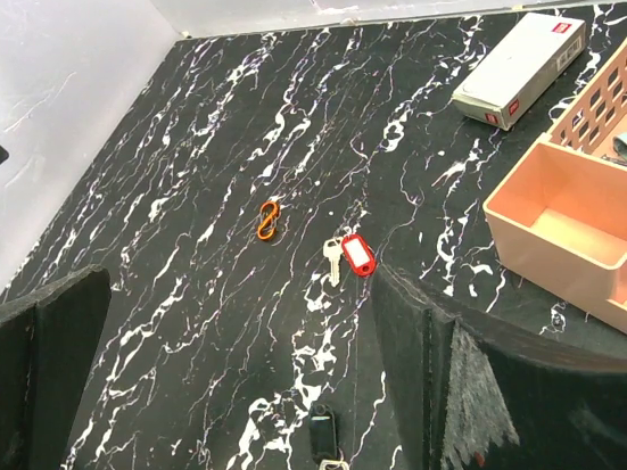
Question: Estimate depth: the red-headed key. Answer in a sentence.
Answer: The camera depth at the red-headed key is 435 mm.

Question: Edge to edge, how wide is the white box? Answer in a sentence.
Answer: The real-world width of the white box is close to 62 mm.

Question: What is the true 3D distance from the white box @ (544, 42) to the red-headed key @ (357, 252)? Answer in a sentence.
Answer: The vector from the white box @ (544, 42) to the red-headed key @ (357, 252) has a length of 257 mm.

